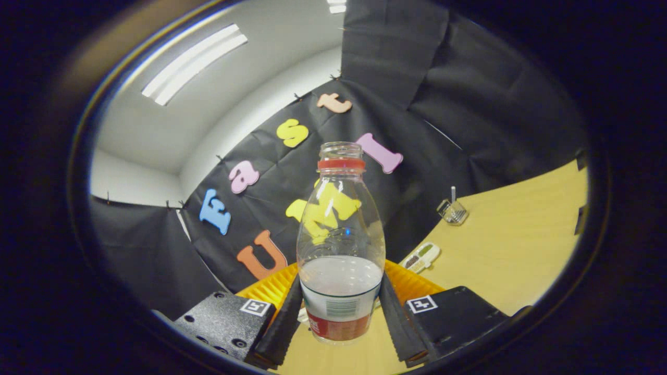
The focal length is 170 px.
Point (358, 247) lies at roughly 9.6 cm from the camera.
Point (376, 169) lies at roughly 93.4 cm from the camera.
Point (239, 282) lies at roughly 77.3 cm from the camera.
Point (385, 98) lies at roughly 103.4 cm from the camera.
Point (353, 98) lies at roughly 113.1 cm from the camera.
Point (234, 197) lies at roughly 99.1 cm from the camera.
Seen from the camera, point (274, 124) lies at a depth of 114.1 cm.
